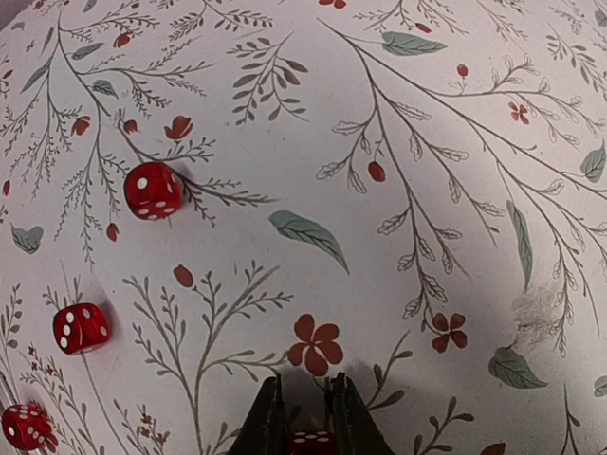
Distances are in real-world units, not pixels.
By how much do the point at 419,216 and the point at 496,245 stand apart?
0.033m

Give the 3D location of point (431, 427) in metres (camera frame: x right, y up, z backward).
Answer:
(0.043, -0.069, -0.091)

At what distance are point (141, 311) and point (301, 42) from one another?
13.0cm

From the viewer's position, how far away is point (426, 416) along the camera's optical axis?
92 mm

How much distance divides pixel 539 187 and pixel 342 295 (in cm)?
9.5

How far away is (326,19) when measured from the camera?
134mm

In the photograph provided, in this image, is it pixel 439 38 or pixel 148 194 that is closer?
pixel 148 194

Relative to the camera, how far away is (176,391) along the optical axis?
0.315 feet

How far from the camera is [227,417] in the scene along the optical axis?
94mm

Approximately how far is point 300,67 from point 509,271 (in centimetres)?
11.7

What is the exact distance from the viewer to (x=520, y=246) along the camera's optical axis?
10.5 centimetres

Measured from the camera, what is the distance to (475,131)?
0.385 ft

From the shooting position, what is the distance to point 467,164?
0.114 m

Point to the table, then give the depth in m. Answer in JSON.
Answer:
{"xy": [408, 284], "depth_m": 0.104}

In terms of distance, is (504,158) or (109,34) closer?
(504,158)

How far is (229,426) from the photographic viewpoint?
0.093 meters

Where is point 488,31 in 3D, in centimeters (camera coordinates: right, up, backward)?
(9.9, 10.5, -13.3)

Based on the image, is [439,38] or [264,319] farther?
[439,38]
